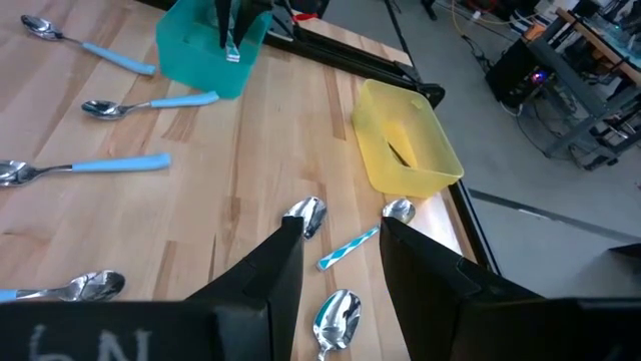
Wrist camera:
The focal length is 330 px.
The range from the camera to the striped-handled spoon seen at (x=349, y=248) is 37.6 cm.
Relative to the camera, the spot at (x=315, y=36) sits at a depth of 64.6 cm.
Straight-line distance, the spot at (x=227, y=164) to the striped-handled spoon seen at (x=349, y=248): 17.4 cm.
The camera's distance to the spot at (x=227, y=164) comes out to 39.2 cm.
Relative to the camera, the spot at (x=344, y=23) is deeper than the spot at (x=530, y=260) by 101.5 cm.
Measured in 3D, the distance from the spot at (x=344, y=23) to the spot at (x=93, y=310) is 319.2 cm.
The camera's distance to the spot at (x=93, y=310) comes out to 3.4 cm.
